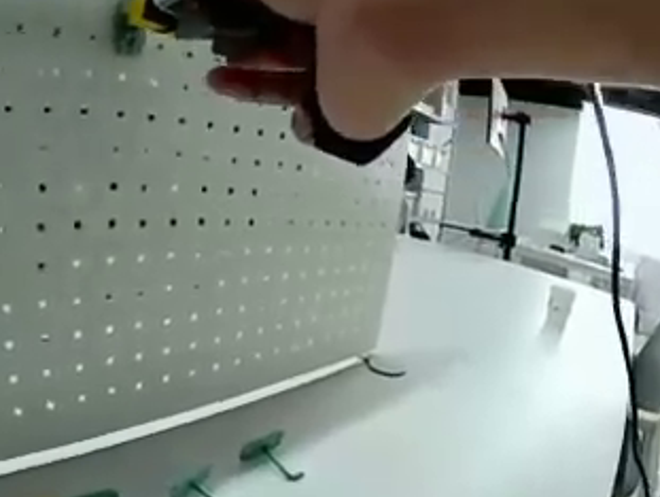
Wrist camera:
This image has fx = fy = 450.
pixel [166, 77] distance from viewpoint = 29.2 cm.
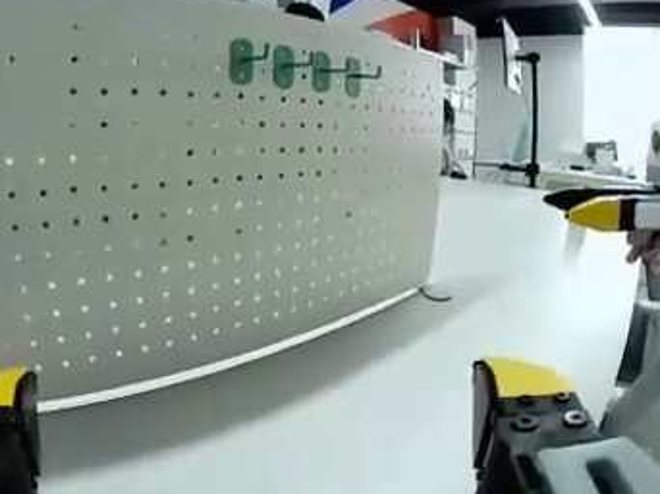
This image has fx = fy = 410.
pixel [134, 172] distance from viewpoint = 30.1 cm.
